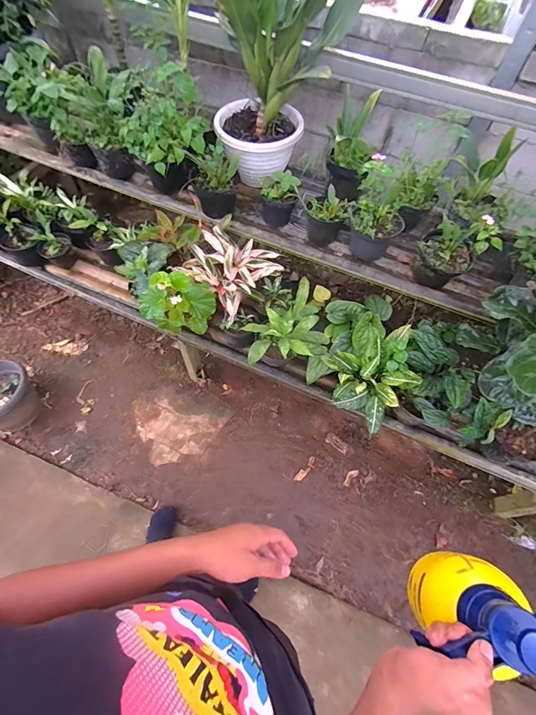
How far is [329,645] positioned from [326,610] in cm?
10.1

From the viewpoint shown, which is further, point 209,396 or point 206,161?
point 209,396

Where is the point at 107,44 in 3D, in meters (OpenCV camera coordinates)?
(-0.874, -1.703, 1.820)

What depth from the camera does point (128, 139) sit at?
1.19 meters

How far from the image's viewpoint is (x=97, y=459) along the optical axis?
1.51 metres

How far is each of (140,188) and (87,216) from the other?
28.7cm

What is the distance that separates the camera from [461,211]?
1.15 meters

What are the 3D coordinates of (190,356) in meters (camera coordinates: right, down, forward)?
(-0.365, -0.003, 1.573)

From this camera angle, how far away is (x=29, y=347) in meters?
1.80

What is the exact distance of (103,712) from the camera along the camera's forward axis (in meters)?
0.21

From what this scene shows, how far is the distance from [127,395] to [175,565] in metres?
1.39

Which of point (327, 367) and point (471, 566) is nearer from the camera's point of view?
point (471, 566)

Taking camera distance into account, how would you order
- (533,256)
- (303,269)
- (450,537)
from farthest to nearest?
(303,269) > (450,537) > (533,256)

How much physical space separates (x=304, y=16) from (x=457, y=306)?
1.04 m

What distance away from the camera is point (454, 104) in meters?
1.23

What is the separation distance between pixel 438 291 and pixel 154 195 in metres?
1.15

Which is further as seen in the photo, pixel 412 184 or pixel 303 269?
pixel 303 269

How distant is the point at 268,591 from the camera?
4.091 ft

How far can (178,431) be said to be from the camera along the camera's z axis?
1584mm

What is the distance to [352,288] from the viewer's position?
2.12 m

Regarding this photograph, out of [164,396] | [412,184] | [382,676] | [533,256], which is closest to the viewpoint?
[382,676]

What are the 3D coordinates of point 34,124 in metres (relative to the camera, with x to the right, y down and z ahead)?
(-0.931, -0.928, 1.334)

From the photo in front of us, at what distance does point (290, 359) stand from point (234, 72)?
1605 millimetres
